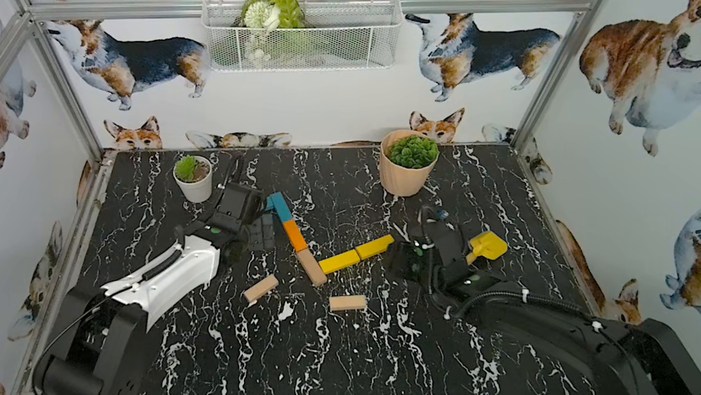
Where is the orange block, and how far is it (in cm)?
(296, 239), 104.3 cm
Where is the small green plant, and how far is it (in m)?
(186, 166), 1.053 m
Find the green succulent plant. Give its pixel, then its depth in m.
(413, 152), 1.064 m
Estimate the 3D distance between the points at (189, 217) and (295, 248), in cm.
27.7
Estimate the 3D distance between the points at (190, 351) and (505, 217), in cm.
79.5
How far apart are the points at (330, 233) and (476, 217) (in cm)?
36.6
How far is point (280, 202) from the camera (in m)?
1.112
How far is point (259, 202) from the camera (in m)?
0.744
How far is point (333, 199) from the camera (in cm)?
112.8
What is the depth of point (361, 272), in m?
0.996
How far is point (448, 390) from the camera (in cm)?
83.6
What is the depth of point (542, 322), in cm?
54.0
